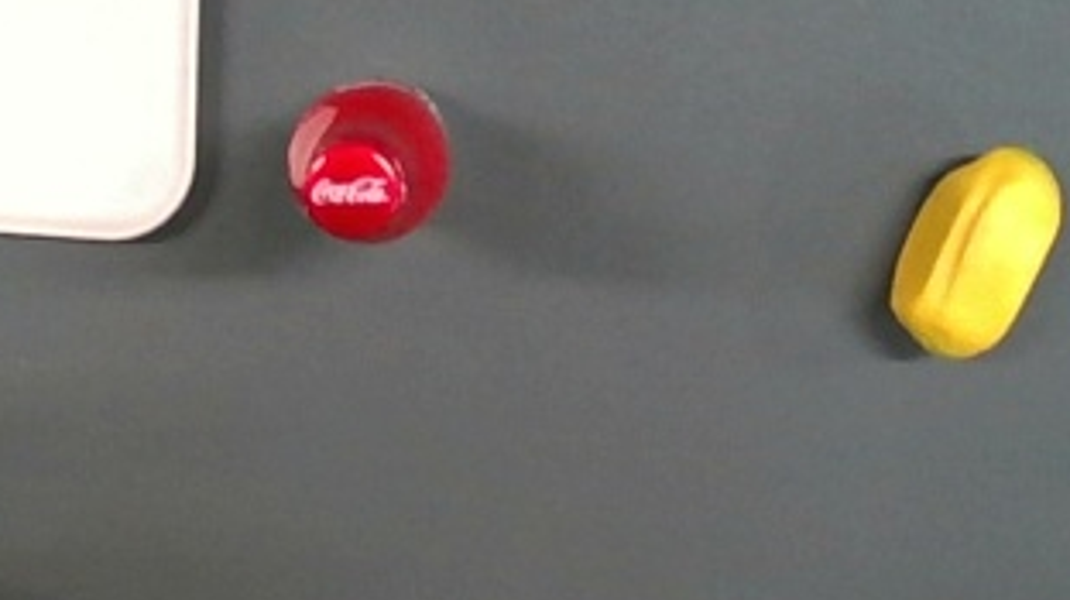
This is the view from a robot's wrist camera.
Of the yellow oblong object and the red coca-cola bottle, the red coca-cola bottle is taller.
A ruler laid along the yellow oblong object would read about 80 millimetres.
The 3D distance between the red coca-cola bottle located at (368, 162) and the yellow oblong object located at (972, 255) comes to 264 millimetres.
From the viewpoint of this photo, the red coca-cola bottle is 350 millimetres away.
